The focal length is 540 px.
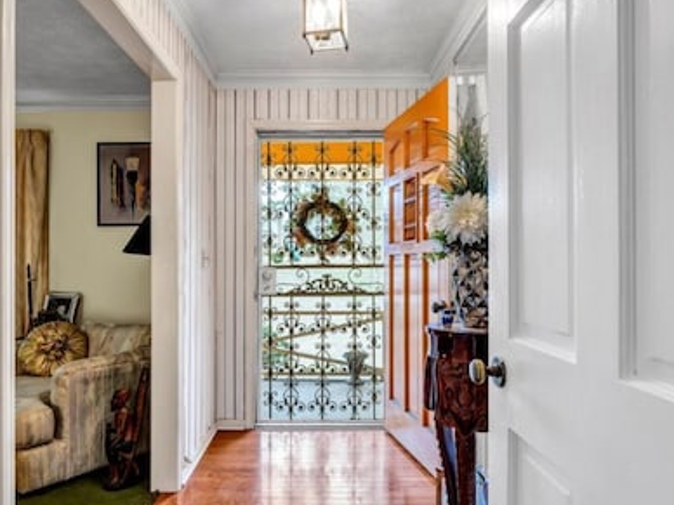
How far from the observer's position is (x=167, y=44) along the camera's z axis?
2.75 meters

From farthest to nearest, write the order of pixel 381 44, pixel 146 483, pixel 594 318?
pixel 381 44 > pixel 146 483 > pixel 594 318

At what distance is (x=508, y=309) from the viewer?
1129 millimetres

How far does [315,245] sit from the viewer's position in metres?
4.32

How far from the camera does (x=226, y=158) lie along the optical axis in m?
3.95

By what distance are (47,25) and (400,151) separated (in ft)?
7.20

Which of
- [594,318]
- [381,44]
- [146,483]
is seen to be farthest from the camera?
[381,44]

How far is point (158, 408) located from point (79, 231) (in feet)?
7.03

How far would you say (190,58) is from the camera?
3250 millimetres

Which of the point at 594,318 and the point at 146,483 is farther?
the point at 146,483

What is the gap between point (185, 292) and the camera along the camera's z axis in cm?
298

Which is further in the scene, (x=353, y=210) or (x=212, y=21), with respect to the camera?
(x=353, y=210)

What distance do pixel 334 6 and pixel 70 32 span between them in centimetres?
187

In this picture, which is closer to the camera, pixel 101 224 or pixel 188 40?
pixel 188 40

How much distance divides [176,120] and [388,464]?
2.33 meters

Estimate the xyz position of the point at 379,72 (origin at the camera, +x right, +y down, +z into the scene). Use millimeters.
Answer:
(295, -1288, 3946)

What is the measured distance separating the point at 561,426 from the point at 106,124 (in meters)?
4.29

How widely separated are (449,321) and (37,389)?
2504 millimetres

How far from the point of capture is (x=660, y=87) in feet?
2.18

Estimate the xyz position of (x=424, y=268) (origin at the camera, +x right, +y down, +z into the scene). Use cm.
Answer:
(50, 9, 313)

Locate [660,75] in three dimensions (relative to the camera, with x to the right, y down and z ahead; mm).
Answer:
(377, -206, 664)

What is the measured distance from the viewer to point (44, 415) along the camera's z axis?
2.78m

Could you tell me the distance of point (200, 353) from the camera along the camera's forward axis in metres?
3.39
